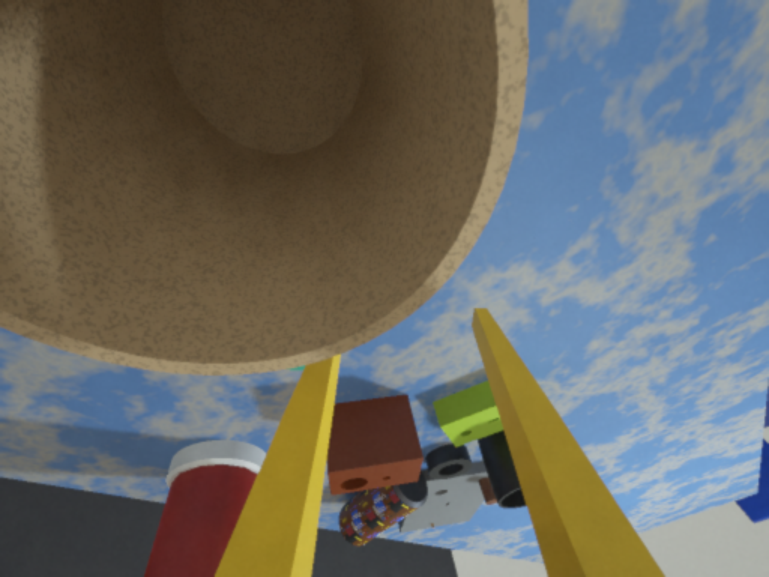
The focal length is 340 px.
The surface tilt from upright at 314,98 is 90 deg.
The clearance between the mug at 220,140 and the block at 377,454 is 7.5 inches.
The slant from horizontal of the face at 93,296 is 87 deg.
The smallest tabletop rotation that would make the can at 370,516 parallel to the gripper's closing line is 55 deg.
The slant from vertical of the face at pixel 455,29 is 3 deg.
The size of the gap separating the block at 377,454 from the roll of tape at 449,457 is 3.6 inches.
